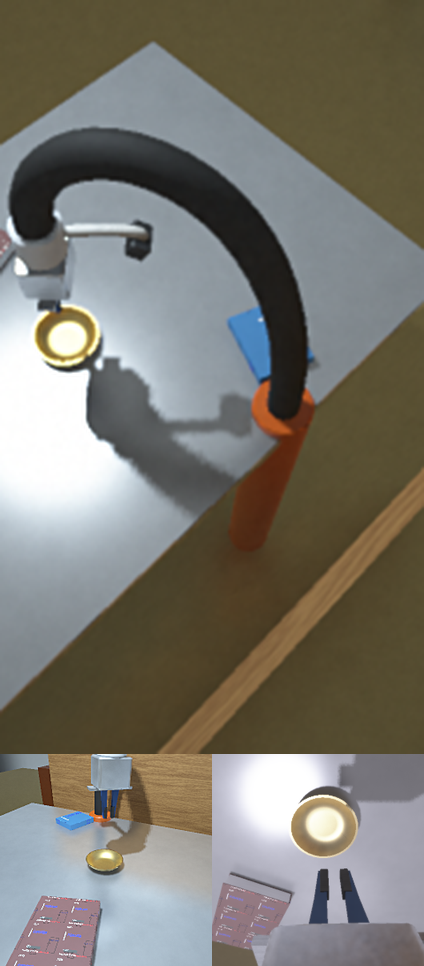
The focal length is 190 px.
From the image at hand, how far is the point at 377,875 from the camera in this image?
34.0cm

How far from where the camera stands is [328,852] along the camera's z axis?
29.3 cm

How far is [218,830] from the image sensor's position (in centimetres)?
29.6

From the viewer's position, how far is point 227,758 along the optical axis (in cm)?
23.5
